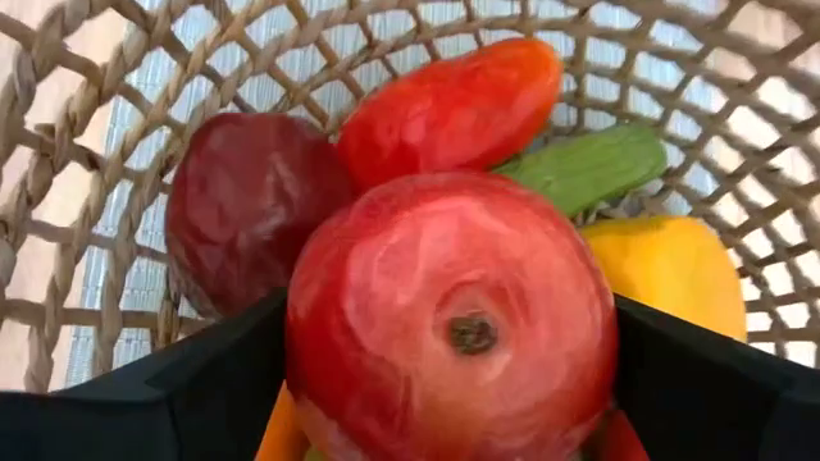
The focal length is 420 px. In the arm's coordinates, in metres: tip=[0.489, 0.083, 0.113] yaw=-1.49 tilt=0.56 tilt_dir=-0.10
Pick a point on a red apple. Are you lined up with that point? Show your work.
Red apple: at (447, 334)
Going straight down, the gripper lands at: (447, 303)
Offset right in the picture: about -0.007 m
Offset up in the picture: about -0.006 m
Picture right, in the arm's axes = (cos(yaw), sin(yaw)) = (cos(-1.49), sin(-1.49)) = (0.081, -0.997)
Picture up, in the arm's axes = (-sin(yaw), cos(yaw)) = (0.997, 0.081)
Move = offset right * picture right + offset up * picture up = -0.007 * (0.081, -0.997) + (-0.006) * (0.997, 0.081) = (-0.007, 0.006) m
Target = tip + move = (0.489, 0.083) + (-0.007, 0.006) = (0.482, 0.089) m
Length of the move = sqrt((-0.007)^2 + 0.006^2) = 0.009 m
Lined up (within 0.02 m)? 0.009 < 0.02, so yes
